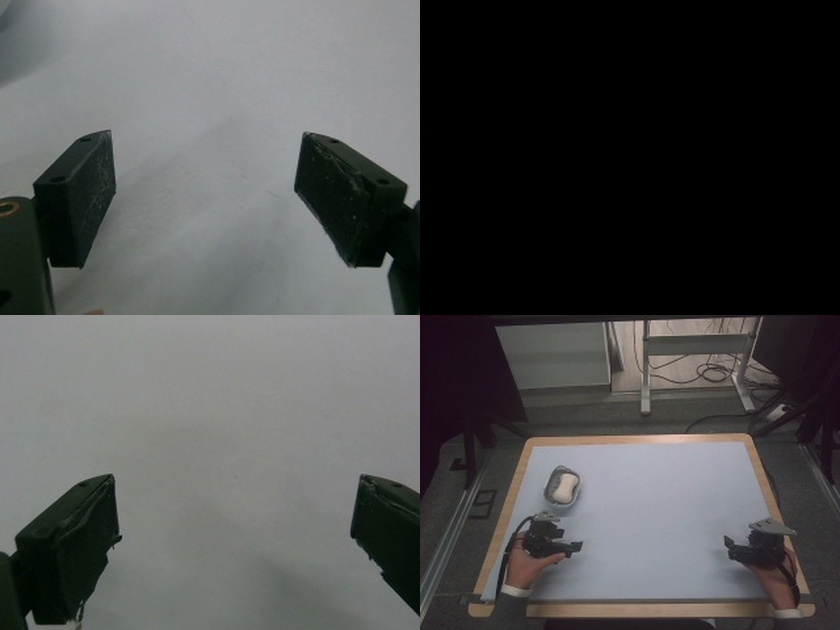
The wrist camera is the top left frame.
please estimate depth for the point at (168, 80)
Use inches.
5.7 in.
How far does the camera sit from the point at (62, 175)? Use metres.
0.069 m.
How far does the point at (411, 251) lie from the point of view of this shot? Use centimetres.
6.9 cm.
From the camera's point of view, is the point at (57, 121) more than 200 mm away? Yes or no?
No.
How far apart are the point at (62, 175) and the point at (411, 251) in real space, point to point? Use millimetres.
85 mm.
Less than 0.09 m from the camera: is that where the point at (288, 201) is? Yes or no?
No.
